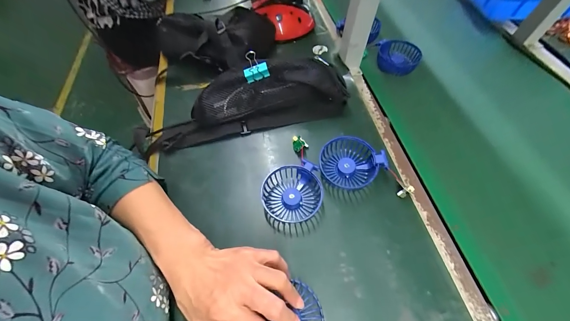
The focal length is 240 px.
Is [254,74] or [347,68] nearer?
[254,74]

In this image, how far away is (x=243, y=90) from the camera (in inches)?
17.08

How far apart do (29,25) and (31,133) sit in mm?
803

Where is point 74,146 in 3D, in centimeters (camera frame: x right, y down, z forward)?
(-24.3, -1.6, 27.8)

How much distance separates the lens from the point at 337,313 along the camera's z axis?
0.30 m

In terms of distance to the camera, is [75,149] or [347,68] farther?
[347,68]

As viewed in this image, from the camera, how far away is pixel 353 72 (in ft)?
1.69

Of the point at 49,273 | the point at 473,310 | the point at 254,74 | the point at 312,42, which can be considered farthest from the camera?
the point at 312,42

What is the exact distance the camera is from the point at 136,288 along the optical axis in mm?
249

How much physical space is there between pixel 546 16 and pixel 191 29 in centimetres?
75.3

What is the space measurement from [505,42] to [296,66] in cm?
60.2

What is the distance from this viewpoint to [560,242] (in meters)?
0.58

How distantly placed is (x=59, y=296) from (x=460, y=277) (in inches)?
16.79

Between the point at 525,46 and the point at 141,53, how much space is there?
3.620 feet

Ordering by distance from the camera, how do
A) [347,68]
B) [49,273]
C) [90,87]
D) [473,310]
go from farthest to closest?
[90,87] → [347,68] → [473,310] → [49,273]

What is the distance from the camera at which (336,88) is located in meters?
0.44

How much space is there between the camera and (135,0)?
28.36 inches

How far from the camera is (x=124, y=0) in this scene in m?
0.71

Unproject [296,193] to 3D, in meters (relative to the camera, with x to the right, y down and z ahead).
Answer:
(0.017, 0.050, 0.363)

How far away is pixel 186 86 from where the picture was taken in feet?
1.71

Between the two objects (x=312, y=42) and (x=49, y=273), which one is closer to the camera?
(x=49, y=273)

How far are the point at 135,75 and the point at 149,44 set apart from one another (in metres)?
0.21

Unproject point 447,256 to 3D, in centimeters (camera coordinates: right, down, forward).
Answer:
(22.1, 13.1, 32.7)
